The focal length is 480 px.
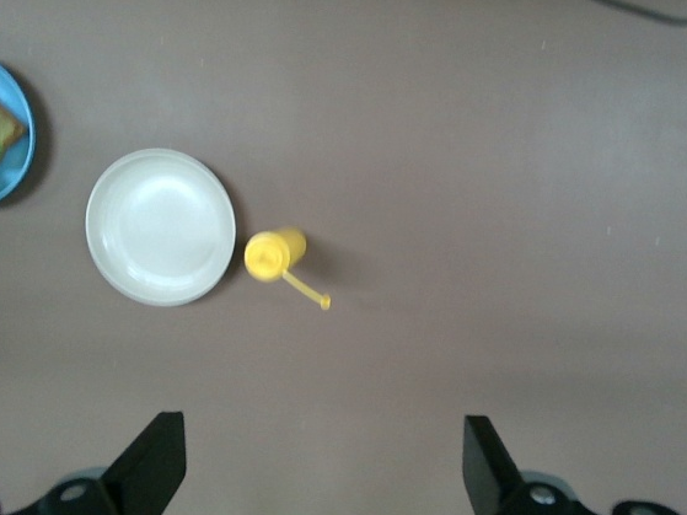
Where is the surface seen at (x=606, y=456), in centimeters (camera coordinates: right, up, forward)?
(37.0, -28.1, 65.5)

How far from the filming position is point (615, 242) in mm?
608

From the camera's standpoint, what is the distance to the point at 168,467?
141 mm

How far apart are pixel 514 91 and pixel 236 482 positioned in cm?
66.5

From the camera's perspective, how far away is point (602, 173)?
59.6 cm

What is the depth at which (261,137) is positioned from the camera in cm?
62.1

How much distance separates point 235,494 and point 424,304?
399mm

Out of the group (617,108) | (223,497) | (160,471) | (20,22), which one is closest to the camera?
(160,471)

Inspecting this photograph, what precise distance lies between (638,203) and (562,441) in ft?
1.123

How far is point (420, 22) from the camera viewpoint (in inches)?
22.99

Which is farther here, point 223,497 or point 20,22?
point 223,497

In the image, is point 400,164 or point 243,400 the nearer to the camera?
point 400,164

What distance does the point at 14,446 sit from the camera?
719mm

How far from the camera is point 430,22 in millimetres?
583

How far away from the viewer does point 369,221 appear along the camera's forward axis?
62.7cm

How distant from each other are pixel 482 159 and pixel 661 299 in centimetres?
30.6

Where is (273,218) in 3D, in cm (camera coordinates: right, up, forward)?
(-9.3, 5.3, 63.7)
